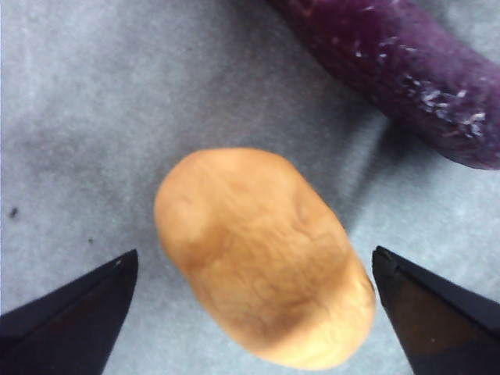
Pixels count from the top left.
[request] Suppose the eggplant gets bumped leftward in the photo. Does that move it toward the centre?
[reply] yes
[request] Suppose the eggplant and the tan potato swapped positions. From the camera's view, which side of the tan potato would the eggplant sit on, right or left?
[reply] left
